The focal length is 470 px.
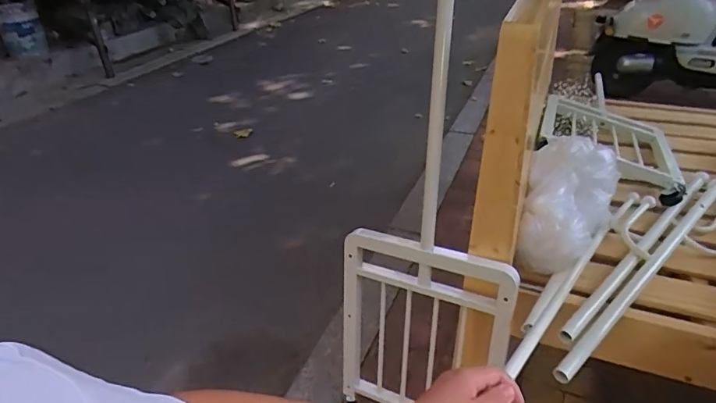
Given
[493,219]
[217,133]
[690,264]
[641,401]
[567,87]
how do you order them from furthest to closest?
1. [217,133]
2. [567,87]
3. [641,401]
4. [690,264]
5. [493,219]

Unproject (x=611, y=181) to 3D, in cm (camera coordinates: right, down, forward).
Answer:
(58.0, -4.5, 107.2)

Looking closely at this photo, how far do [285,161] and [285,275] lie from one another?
0.735 meters

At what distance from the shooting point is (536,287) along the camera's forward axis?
0.904 metres

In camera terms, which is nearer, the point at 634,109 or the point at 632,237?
the point at 632,237

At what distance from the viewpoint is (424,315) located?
1.308 meters

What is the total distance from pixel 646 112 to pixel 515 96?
1.298 meters

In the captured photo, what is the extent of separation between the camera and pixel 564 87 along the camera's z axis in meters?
1.632

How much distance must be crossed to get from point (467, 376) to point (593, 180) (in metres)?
0.724

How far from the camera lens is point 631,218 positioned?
3.402 ft

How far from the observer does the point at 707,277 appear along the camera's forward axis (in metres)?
0.947

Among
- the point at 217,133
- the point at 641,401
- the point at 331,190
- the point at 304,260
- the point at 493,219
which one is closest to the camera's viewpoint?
the point at 493,219

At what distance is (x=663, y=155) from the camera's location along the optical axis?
1382mm

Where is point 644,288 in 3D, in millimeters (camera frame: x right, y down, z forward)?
(548, 166, 896)

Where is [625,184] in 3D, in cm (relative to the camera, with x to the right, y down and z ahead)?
(70.4, -4.4, 123.1)

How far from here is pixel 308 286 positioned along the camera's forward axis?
1855mm

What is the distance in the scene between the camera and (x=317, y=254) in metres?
1.802

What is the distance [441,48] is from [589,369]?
934 mm

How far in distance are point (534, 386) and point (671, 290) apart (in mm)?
446

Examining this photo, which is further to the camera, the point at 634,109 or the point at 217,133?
the point at 217,133

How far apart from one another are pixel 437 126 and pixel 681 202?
27.48 inches

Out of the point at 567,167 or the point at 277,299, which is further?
the point at 277,299

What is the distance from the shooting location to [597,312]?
84.0cm
